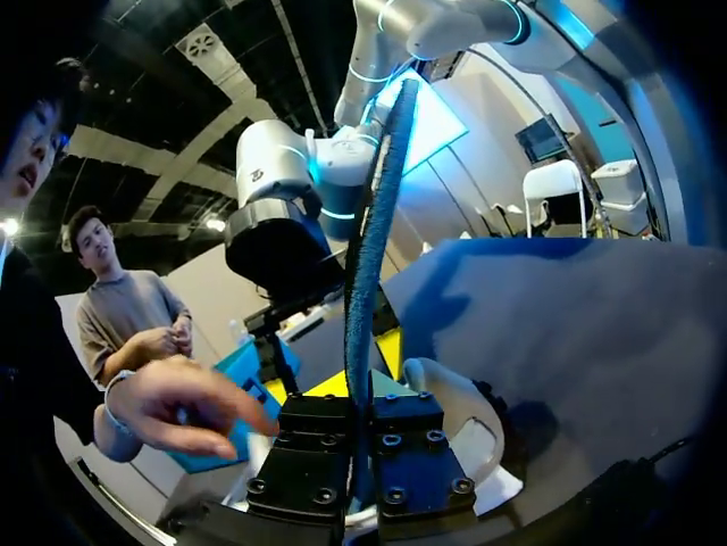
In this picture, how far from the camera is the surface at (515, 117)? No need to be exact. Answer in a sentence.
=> I'd say 1.7 m.
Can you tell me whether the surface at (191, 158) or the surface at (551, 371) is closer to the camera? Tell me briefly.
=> The surface at (551, 371).
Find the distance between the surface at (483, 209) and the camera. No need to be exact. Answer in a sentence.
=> The camera is 1.8 m from the surface at (483, 209).
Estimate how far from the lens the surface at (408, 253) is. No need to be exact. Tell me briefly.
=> Around 2.2 m.
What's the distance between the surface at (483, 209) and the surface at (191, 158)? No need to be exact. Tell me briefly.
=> About 4.9 m.
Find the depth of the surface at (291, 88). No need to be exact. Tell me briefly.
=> Roughly 3.3 m.
